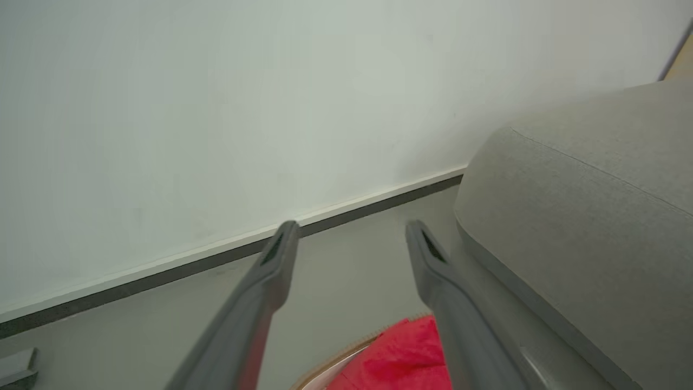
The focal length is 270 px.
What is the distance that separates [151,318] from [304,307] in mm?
315

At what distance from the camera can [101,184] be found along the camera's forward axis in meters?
0.435

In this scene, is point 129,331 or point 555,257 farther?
point 129,331

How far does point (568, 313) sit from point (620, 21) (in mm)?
981

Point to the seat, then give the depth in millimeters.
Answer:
(584, 200), 354 millimeters

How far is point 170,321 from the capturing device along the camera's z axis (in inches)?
20.74

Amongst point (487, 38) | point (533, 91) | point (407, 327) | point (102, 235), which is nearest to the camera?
point (407, 327)

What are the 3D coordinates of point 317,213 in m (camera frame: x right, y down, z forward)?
(-0.076, 0.017, 0.679)

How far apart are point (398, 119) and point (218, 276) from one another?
559mm

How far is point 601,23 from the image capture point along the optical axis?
2.413 feet

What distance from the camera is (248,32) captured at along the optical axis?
0.409 meters

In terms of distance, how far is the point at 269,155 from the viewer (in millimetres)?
540

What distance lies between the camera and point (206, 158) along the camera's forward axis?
1.605 feet

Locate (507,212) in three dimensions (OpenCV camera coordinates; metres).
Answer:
(0.280, 0.008, 0.459)

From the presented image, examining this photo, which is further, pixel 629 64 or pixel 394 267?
pixel 629 64

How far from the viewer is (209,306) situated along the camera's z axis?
551mm

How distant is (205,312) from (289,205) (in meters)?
0.289

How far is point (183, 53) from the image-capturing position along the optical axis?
1.277 feet
